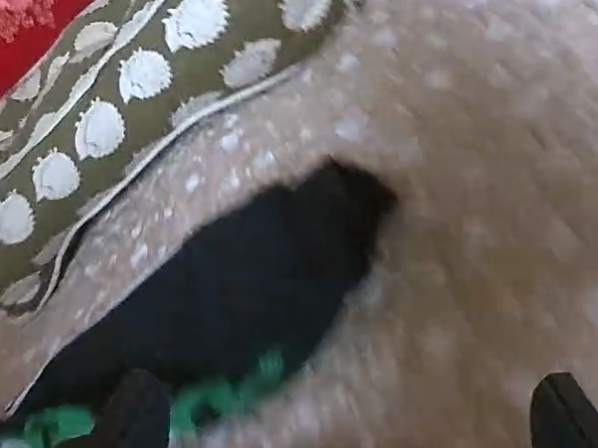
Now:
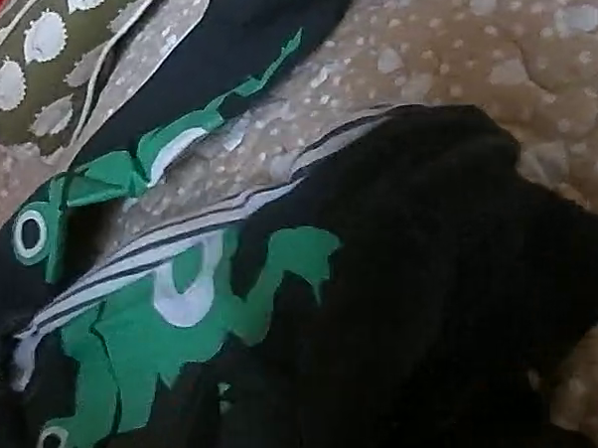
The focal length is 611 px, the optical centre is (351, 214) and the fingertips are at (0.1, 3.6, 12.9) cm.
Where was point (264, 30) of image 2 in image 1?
[240, 341]
